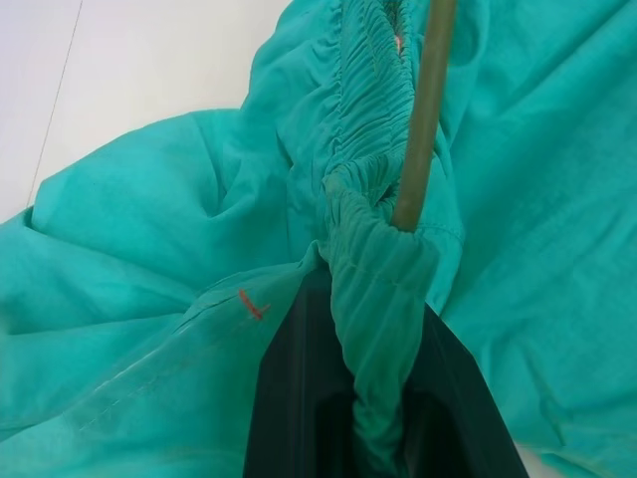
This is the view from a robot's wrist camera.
Please report the distance between the lens and point column 114, row 434.
Estimated at 9.5 centimeters.
So how far away from us is point column 72, row 239 in this picture?
Around 16.1 centimeters.
For this image, is point column 38, row 256 less than 30 centimeters away from the camera? True or false?
True.
quick q: point column 196, row 81 farther from cam than point column 426, row 148? True or false?
True.
I want to know how far point column 229, row 61 is from the camera.
Point column 229, row 61 sits about 21.2 centimeters away.
